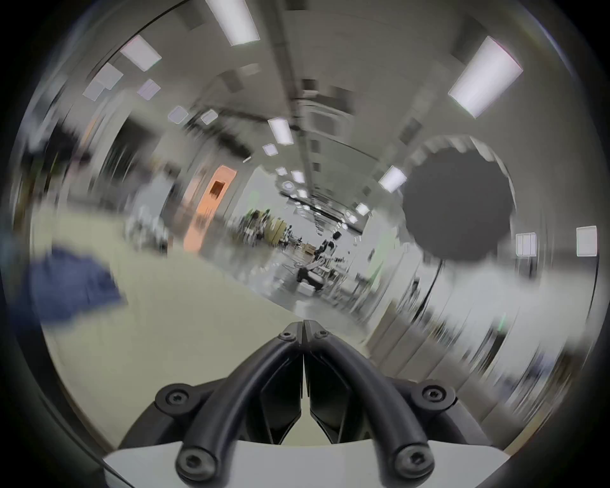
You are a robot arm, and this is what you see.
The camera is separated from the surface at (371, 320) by 10.2 ft.
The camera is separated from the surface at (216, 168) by 22.1 ft.
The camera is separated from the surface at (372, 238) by 20.1 ft.
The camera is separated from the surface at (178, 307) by 1.8 ft.
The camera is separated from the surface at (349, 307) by 14.6 ft.
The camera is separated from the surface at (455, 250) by 3.1 ft.
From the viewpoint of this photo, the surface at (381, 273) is 12.4 ft away.
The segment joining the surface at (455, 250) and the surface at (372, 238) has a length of 17.6 ft.
